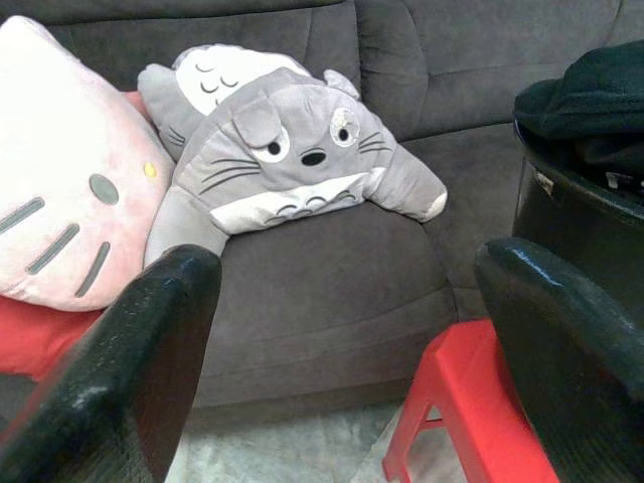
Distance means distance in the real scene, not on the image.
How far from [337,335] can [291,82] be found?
36.7cm

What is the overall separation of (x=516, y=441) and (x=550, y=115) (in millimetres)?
303

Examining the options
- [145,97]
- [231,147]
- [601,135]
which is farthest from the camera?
[145,97]

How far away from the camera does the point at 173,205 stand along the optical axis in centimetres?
55.9

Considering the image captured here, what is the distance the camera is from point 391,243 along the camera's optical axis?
63.3 centimetres

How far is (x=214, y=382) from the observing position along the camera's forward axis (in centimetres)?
59.1

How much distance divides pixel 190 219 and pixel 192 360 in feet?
1.64

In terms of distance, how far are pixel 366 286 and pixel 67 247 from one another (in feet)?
1.23

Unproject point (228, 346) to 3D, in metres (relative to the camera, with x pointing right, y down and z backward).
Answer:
(-0.134, 0.146, -0.566)

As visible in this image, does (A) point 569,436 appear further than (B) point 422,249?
No

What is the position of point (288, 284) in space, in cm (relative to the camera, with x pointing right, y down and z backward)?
(-5.4, 6.2, -58.6)

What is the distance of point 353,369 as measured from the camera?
628 mm

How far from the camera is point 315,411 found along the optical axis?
2.430 ft

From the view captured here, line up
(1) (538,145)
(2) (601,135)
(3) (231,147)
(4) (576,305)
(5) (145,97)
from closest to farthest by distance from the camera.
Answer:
1. (4) (576,305)
2. (2) (601,135)
3. (1) (538,145)
4. (3) (231,147)
5. (5) (145,97)

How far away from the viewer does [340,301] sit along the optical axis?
1.916ft

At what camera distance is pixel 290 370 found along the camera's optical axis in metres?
0.60

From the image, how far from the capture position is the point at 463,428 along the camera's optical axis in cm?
41.7

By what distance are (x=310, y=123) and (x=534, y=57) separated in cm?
61.3

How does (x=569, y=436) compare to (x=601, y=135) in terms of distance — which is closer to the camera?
(x=569, y=436)

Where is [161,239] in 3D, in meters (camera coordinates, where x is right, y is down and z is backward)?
(-0.214, 0.000, -0.537)

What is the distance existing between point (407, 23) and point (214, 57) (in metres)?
0.44

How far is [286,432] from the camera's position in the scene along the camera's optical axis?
2.717ft

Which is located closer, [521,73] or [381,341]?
[381,341]
